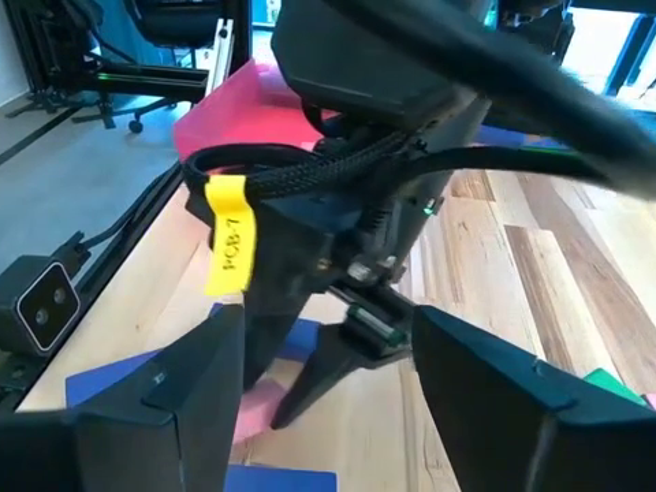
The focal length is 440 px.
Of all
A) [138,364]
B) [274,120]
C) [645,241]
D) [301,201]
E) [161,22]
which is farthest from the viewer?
[161,22]

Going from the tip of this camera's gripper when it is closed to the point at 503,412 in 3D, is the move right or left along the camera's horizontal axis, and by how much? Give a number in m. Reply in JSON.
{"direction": "right", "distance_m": 0.025}

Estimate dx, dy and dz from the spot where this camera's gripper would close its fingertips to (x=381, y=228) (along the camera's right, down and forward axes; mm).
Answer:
(16, -25, 51)

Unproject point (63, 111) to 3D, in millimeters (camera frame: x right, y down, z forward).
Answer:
(-1584, -806, 2536)

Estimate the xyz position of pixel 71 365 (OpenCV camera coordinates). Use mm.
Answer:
(-161, 75, 267)

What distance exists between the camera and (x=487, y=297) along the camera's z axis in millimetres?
349

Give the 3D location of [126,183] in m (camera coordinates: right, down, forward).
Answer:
(-0.914, -0.282, 1.947)

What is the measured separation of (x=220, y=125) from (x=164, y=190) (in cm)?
11.1

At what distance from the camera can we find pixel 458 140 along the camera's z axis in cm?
17.2

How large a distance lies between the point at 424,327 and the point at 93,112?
2.95 metres

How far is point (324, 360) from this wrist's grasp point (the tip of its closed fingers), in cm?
11.8

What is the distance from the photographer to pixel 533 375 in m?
0.07

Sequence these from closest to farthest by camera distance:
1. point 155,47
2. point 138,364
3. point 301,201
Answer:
point 301,201 → point 138,364 → point 155,47

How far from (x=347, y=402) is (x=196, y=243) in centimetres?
18.7

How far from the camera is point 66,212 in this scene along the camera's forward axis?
1746mm

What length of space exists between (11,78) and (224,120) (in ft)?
9.52

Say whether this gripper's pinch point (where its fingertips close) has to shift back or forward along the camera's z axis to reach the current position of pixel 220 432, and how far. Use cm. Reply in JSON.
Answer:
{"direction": "back", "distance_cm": 3.0}

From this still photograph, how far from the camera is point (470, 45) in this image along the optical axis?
0.272 feet

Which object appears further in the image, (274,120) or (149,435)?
(274,120)

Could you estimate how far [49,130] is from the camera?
2323 millimetres

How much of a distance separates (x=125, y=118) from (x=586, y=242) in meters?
2.63

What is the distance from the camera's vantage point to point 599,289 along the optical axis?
36.7 cm

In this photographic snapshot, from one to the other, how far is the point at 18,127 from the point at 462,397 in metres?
2.93

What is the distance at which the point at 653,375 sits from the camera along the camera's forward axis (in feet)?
1.00

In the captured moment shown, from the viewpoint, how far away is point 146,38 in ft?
7.30

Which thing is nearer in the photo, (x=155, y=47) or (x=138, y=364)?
(x=138, y=364)

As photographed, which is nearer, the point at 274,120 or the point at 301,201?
the point at 301,201
